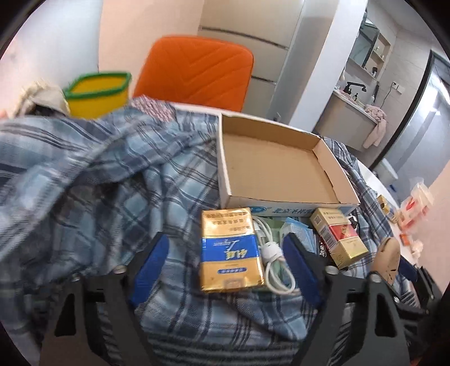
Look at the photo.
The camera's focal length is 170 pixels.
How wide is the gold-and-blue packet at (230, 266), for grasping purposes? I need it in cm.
5.3 cm.

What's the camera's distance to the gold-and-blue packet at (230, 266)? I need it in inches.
5.7 in.

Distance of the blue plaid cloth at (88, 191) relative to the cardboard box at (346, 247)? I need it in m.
0.309 m.

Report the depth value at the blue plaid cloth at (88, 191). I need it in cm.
15.6 cm.

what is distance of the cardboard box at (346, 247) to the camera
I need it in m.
0.158 m.

